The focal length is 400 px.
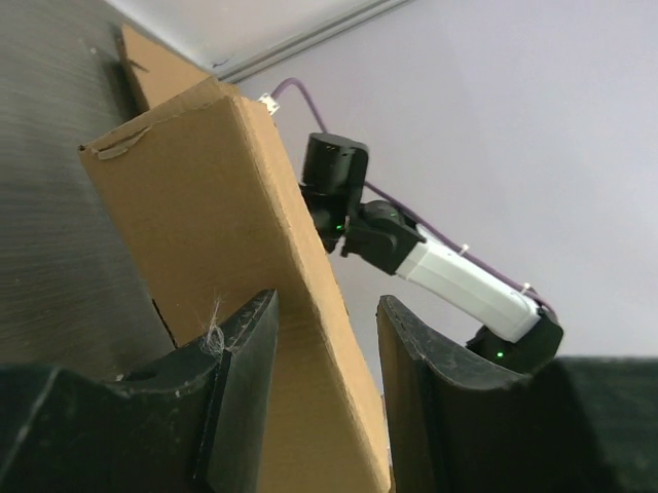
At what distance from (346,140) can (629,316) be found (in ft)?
2.385

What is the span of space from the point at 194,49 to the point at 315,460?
0.853 metres

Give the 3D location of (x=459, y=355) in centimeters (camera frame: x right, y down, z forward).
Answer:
(2.8, 2.3, 8.5)

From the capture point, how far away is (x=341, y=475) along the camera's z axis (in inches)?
6.81

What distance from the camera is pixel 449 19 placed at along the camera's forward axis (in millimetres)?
833

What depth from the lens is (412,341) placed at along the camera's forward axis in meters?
0.095

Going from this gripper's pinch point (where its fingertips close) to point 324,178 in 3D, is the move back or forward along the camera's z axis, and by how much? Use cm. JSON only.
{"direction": "forward", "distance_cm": 27.7}

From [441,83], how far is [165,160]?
82.6cm

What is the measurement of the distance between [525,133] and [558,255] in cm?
25.8

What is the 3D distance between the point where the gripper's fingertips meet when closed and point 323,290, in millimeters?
24

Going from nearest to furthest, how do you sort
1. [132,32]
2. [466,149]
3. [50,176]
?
[50,176], [132,32], [466,149]

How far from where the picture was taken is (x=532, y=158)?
0.814 m

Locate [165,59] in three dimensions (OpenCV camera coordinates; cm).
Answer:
(-27.7, -31.9, 67.2)

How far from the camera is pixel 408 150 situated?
87.5cm

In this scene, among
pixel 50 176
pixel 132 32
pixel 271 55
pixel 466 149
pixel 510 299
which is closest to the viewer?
pixel 50 176

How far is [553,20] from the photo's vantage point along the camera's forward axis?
0.789m

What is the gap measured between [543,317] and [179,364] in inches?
18.81

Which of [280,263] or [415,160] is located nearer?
[280,263]

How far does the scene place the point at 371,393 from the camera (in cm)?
20.5

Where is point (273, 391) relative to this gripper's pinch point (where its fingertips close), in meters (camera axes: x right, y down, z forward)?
(-0.021, 0.043, 0.018)

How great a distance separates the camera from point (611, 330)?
80.1cm

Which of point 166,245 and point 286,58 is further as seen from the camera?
point 286,58

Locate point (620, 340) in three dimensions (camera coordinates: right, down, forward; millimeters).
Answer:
(585, 186, 798)

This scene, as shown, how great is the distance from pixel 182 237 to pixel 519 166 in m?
0.819

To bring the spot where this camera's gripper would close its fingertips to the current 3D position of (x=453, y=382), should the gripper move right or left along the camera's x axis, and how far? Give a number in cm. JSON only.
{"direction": "right", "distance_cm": 2.2}

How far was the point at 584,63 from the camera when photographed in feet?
2.563
